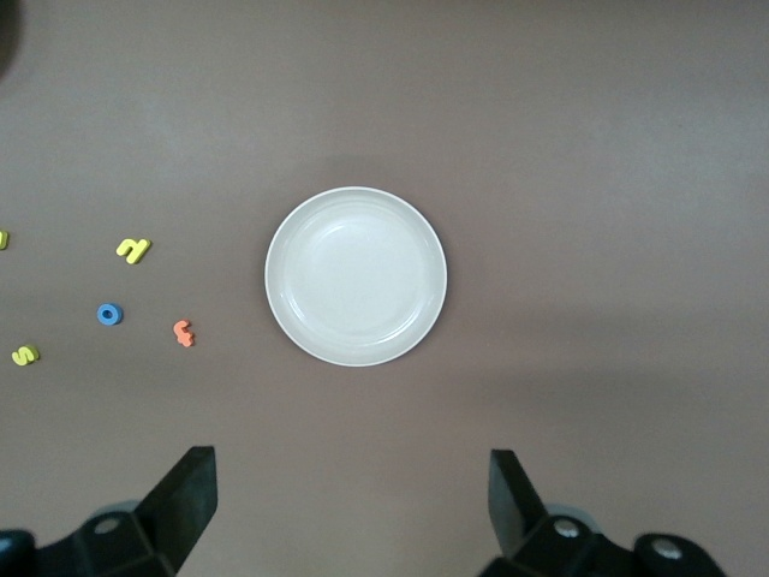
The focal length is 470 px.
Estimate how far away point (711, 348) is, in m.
0.540
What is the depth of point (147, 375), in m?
0.558
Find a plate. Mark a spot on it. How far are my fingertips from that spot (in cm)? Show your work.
Where the fingertips would meet: pixel (357, 459), depth ≈ 16.4 cm
Plate: pixel (356, 261), depth ≈ 52.4 cm
Ahead = object depth - fingertip depth = 52.4 - 16.4 = 36.0 cm
Right of the fingertips ≈ -2.4 cm
Down from the fingertips ≈ -9.2 cm
Distance = √(ahead² + right² + down²) = √(36.0² + (-2.4)² + (-9.2)²) = 37.2 cm
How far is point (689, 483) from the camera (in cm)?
56.9
